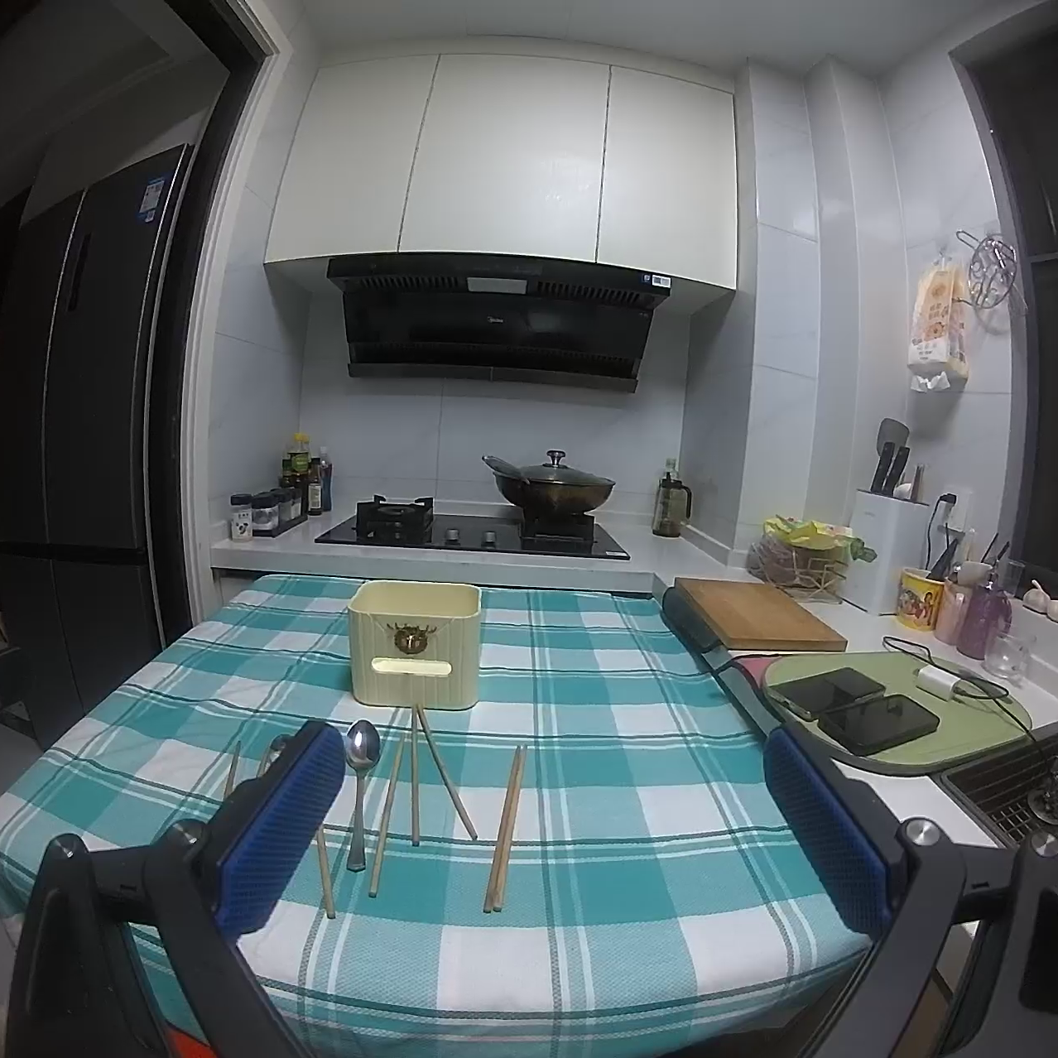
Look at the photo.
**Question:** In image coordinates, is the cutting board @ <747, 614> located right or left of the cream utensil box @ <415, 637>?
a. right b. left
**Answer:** a

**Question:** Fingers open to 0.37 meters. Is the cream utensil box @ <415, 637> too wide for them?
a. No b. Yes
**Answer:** a

